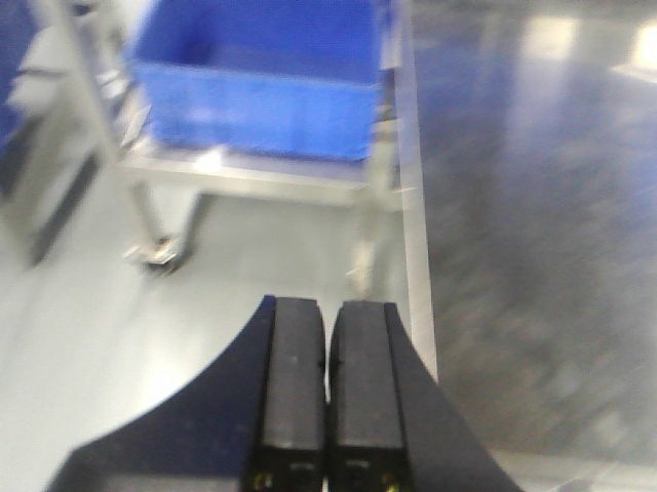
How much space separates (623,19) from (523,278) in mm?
355

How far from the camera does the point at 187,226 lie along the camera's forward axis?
1340 mm

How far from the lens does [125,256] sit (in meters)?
1.276

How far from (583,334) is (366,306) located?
0.237 meters

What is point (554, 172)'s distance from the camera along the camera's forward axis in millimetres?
373

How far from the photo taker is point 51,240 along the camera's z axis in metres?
1.307

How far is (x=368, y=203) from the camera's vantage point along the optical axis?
917 mm

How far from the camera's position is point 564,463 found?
0.827ft

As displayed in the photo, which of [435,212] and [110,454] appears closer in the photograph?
[110,454]

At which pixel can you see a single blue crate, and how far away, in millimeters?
(258,83), 836 millimeters

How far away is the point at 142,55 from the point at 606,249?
0.804m

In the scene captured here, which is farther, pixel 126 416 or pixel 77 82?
pixel 126 416

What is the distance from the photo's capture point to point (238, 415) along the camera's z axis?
7.5 centimetres

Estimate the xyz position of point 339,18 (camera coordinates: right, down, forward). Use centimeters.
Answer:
(5.1, -43.1, 108.2)

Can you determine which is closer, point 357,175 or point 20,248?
point 357,175

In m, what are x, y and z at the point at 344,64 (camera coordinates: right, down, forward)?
(0.064, -0.351, 1.127)

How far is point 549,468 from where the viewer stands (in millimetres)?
252

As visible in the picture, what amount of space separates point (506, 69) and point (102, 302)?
3.442ft
